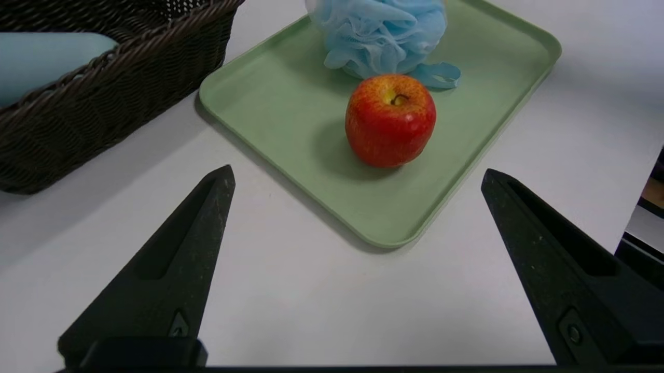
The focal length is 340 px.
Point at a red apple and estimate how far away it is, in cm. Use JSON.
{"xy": [390, 120], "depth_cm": 26.5}
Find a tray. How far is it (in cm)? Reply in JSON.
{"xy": [290, 119], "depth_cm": 34.4}
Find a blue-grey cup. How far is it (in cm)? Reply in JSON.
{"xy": [46, 62], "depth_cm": 26.3}
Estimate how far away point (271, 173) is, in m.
0.315
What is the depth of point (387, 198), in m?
0.306
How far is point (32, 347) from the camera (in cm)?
23.3
